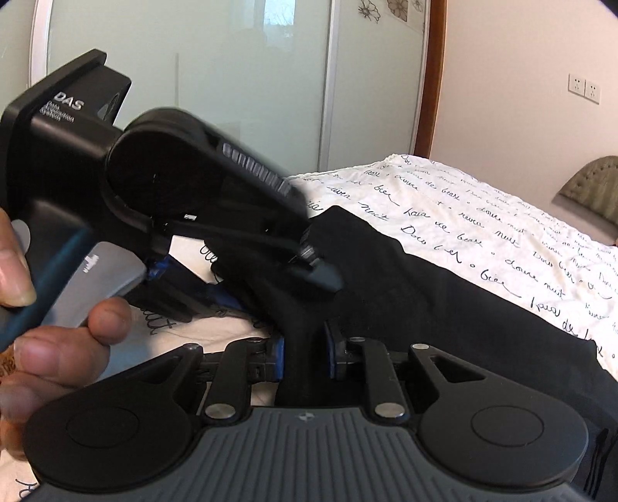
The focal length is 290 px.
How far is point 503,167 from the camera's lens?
3.684 feet

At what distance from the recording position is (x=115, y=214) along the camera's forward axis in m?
0.089

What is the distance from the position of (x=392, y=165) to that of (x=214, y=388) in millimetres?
585

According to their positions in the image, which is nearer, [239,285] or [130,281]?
[130,281]

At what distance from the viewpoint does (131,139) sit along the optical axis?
0.070 metres

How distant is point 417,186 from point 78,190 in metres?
0.478

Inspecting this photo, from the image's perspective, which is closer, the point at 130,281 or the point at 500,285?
the point at 130,281

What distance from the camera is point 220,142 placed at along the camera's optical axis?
0.273ft

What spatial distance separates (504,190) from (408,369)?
1.474 meters

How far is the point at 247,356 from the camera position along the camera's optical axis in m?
0.085

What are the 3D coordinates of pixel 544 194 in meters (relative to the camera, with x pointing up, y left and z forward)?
(0.317, -1.107, 0.992)

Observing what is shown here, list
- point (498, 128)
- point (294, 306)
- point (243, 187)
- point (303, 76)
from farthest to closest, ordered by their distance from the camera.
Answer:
point (498, 128)
point (303, 76)
point (294, 306)
point (243, 187)

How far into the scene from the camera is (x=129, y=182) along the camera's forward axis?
0.083m

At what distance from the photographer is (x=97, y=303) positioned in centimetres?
8.7

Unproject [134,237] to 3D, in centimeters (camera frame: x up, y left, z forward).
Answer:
(1.0, 6.8, 9.9)

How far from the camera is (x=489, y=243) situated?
1.052 ft

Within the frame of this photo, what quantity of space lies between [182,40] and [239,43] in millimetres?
143

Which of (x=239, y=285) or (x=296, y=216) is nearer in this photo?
(x=296, y=216)

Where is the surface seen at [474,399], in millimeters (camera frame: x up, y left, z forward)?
(-33, -39, 55)

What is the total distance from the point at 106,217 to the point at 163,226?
0.078 feet

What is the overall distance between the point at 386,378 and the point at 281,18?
2.668 feet

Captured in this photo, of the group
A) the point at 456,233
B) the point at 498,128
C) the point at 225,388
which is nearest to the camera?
the point at 225,388

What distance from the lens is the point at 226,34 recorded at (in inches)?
18.97
